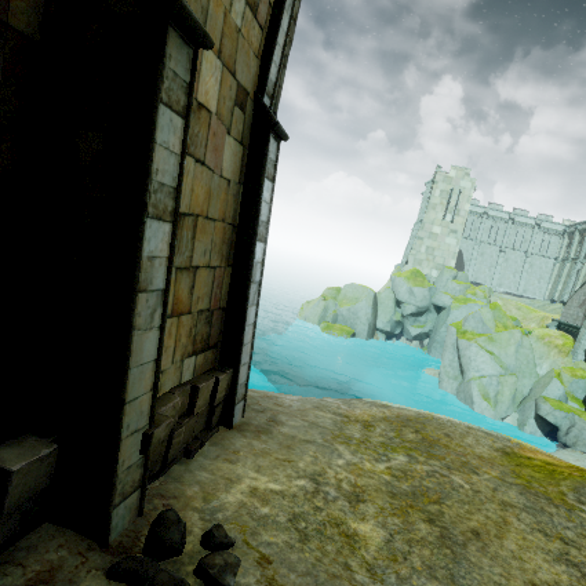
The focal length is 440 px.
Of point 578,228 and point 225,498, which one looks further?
point 578,228

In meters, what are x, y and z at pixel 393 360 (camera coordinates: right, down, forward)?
(10.63, 7.02, 45.03)

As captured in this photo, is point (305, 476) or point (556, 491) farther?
point (556, 491)

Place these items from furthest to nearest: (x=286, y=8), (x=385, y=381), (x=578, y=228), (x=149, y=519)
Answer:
(x=578, y=228) → (x=385, y=381) → (x=286, y=8) → (x=149, y=519)

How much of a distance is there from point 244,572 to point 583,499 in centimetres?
753

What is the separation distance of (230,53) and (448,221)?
48.4 m

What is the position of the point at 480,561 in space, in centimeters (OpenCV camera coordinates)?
(279, 397, 630)

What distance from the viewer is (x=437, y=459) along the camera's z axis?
9.40 meters

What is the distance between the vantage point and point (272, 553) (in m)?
5.52

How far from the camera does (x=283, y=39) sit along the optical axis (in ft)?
27.7

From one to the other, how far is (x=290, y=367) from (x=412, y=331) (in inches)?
578

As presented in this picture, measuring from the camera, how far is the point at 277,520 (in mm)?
6183

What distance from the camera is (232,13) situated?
6.71 meters

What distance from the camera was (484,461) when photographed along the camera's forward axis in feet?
32.3

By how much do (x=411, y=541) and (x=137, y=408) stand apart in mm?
4389

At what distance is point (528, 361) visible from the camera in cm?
3025

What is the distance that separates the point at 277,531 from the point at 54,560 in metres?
2.58

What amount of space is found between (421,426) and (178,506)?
7.36m

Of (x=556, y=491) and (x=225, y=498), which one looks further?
(x=556, y=491)

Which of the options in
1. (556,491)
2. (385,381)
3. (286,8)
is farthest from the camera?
(385,381)

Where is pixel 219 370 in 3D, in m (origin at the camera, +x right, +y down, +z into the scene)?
(-1.29, 1.41, 8.24)

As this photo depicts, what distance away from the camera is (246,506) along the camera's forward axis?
20.9ft

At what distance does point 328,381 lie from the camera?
134 ft
